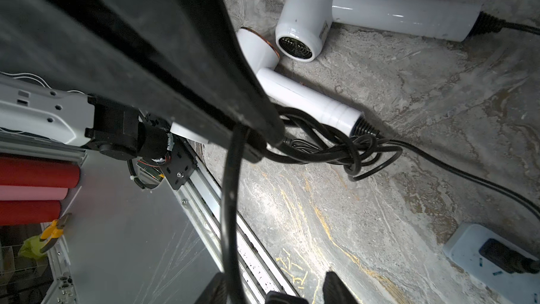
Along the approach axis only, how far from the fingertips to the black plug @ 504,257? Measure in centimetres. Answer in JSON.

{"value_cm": 7.1}

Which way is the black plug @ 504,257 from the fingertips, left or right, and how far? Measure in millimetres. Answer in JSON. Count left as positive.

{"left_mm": -210}

